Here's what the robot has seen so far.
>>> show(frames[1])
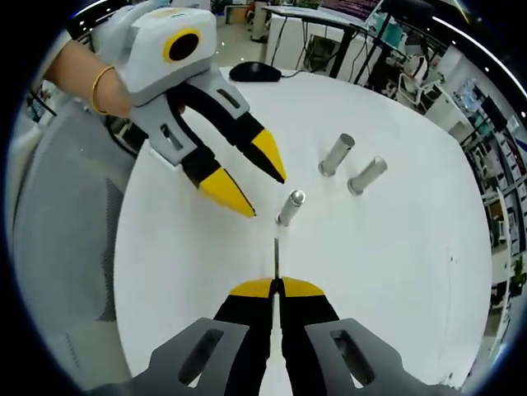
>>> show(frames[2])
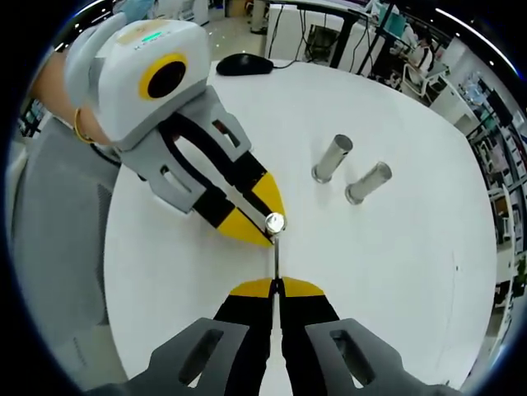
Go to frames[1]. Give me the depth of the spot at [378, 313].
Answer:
The estimated depth of the spot at [378, 313] from the camera is 162mm.
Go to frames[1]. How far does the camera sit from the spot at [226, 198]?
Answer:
The spot at [226, 198] is at a depth of 121mm.
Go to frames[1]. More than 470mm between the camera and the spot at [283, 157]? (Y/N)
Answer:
N
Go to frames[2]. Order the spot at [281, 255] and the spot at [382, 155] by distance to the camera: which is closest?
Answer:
Depth-wise, of the spot at [281, 255] and the spot at [382, 155], the nearer is the spot at [281, 255].
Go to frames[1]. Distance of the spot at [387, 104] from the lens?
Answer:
Measured from the camera, the spot at [387, 104] is 367mm away.
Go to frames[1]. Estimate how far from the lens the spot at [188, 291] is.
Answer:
The distance from the camera to the spot at [188, 291] is 152mm.
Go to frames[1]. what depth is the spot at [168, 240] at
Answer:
Along the camera's viewing axis, the spot at [168, 240] is 170mm out.
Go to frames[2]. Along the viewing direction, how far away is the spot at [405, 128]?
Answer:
The distance between the camera and the spot at [405, 128] comes out to 270mm.
